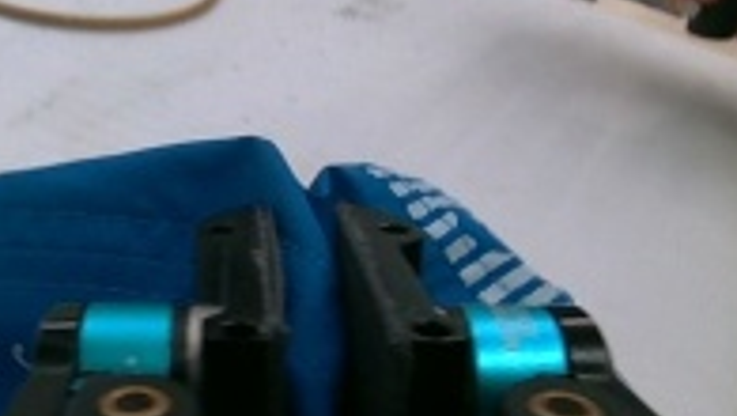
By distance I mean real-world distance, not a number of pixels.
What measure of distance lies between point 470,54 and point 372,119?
10.7cm

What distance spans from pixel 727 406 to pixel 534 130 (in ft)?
0.528

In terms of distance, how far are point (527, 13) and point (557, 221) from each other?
22.7 cm

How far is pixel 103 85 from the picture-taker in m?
0.328

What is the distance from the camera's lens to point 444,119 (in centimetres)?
38.2

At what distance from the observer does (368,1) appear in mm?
477

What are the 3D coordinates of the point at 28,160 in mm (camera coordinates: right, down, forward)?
(-119, -17, 273)

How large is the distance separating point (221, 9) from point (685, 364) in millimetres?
270

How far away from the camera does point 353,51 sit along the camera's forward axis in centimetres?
41.6

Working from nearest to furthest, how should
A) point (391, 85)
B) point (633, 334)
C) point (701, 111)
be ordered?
1. point (633, 334)
2. point (391, 85)
3. point (701, 111)

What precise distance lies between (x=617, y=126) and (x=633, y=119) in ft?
0.056

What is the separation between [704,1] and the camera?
1.464ft

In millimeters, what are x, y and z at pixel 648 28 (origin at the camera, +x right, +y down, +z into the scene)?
(171, -112, 558)

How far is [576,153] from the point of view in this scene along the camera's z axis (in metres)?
0.388

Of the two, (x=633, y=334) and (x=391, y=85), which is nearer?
(x=633, y=334)

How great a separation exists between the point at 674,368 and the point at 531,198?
0.090 meters

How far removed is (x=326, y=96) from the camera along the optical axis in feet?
1.218

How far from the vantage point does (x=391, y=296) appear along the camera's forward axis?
9.0 centimetres

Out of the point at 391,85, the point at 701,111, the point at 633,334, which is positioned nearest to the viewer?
the point at 633,334

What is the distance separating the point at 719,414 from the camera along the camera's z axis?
0.270 metres

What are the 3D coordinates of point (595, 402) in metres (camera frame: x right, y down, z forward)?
(0.019, 0.017, 0.075)

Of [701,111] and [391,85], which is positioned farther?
[701,111]
